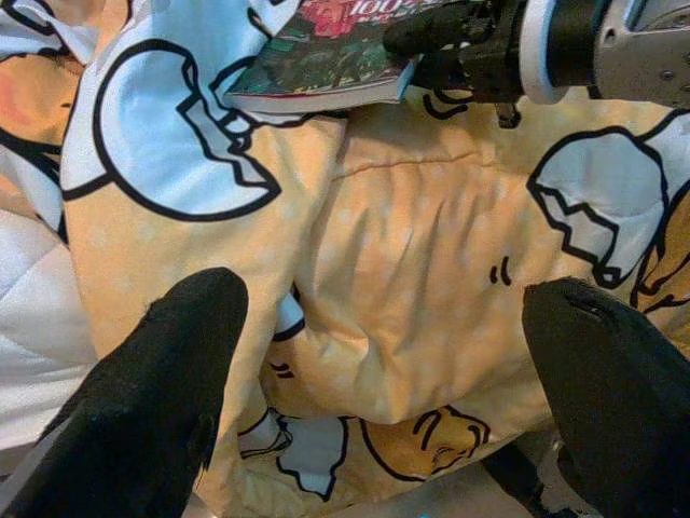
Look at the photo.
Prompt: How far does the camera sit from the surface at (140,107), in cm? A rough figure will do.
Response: From where the picture was taken, the surface at (140,107) is about 27 cm away.

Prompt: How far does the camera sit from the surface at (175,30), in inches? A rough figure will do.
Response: The range from the camera to the surface at (175,30) is 11 in.

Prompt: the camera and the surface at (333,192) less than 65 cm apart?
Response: Yes

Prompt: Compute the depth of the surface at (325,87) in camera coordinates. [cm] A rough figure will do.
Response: Seen from the camera, the surface at (325,87) lies at a depth of 31 cm.

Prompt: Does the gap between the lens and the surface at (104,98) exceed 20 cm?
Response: Yes

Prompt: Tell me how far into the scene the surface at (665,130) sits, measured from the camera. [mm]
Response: From the lens, the surface at (665,130) is about 333 mm away.

